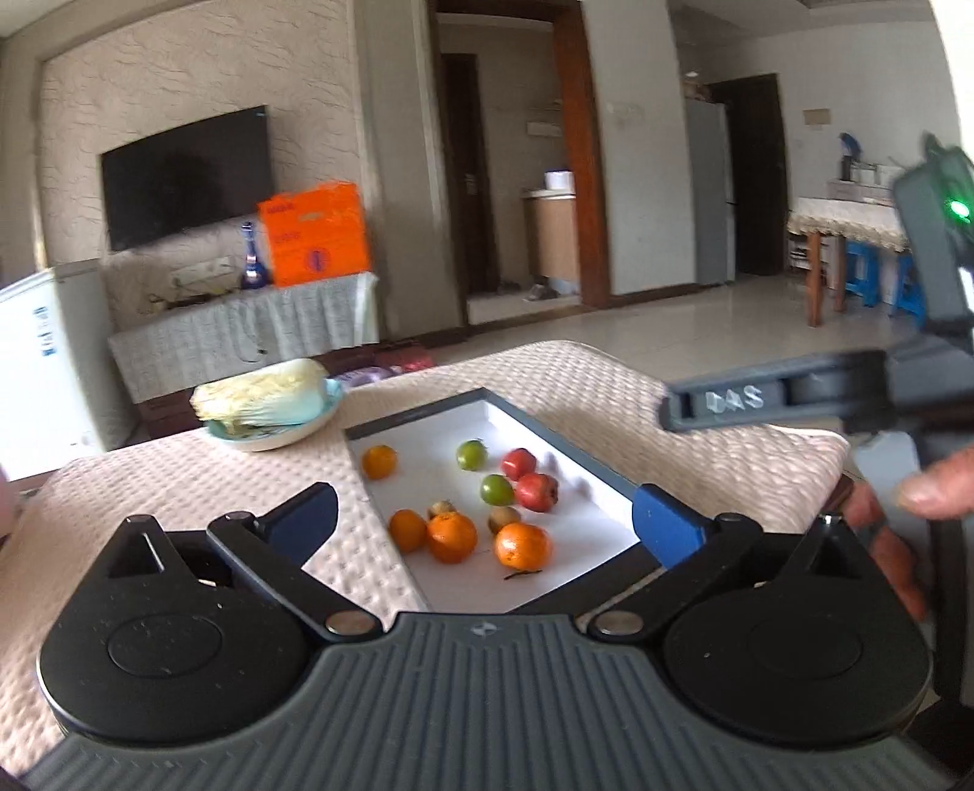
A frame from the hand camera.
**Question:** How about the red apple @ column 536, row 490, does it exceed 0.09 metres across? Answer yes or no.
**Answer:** no

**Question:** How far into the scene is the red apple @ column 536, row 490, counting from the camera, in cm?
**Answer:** The red apple @ column 536, row 490 appears at a camera distance of 35.8 centimetres.

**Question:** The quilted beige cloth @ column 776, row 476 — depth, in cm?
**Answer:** The quilted beige cloth @ column 776, row 476 sits 34.2 centimetres from the camera.

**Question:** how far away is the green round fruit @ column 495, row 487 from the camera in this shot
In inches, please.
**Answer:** Along the camera's viewing axis, the green round fruit @ column 495, row 487 is 14.8 inches out.

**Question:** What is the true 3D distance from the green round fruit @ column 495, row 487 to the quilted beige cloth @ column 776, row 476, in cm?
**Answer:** Between the green round fruit @ column 495, row 487 and the quilted beige cloth @ column 776, row 476, the distance is 25.6 centimetres.

